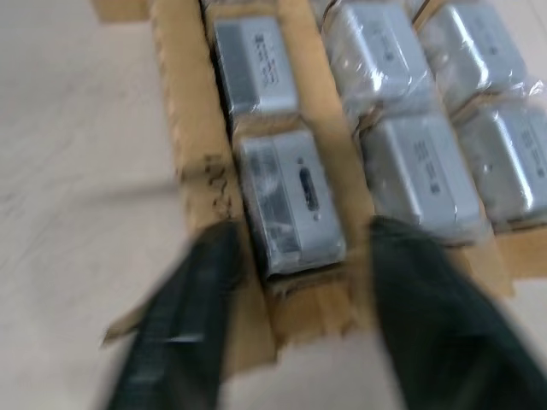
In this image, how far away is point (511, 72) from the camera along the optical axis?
12.9 cm

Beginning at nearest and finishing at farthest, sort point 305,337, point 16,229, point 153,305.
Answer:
point 153,305 < point 305,337 < point 16,229

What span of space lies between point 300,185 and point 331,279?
3.1cm

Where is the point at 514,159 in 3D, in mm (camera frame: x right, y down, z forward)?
(86, -15, 118)

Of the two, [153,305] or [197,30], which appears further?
[197,30]

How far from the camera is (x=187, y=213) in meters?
0.12

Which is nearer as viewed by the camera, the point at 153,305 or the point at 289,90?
the point at 153,305

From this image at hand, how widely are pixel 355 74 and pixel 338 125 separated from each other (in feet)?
0.06

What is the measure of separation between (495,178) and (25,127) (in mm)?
183

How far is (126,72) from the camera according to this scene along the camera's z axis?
149mm

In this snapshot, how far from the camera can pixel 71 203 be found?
130 mm

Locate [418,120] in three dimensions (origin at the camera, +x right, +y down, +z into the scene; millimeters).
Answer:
(50, -28, 114)

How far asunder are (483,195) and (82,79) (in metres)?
0.17

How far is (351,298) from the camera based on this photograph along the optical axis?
0.11 meters

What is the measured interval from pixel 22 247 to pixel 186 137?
7.5 cm

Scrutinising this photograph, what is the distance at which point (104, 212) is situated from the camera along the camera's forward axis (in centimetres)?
13.1

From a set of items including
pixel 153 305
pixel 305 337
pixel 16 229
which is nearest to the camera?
pixel 153 305

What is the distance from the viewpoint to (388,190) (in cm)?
11.1

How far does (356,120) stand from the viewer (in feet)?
0.40

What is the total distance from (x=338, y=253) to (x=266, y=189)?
0.095ft

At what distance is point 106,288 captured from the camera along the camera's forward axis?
0.12m

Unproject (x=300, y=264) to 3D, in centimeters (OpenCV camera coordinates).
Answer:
(0.9, 1.8, 9.8)
